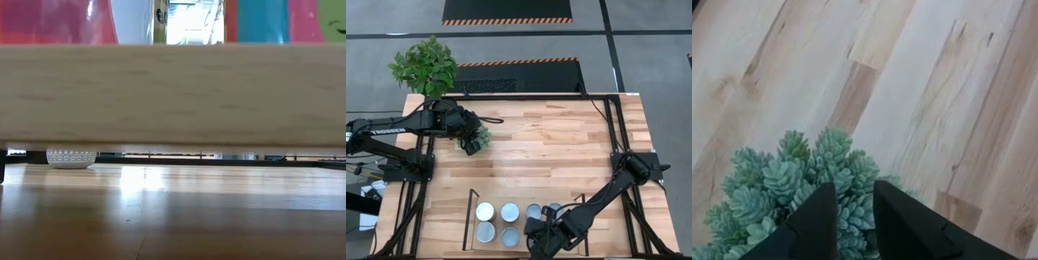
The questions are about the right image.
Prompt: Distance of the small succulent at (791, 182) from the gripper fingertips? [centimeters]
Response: about 7.3 centimeters

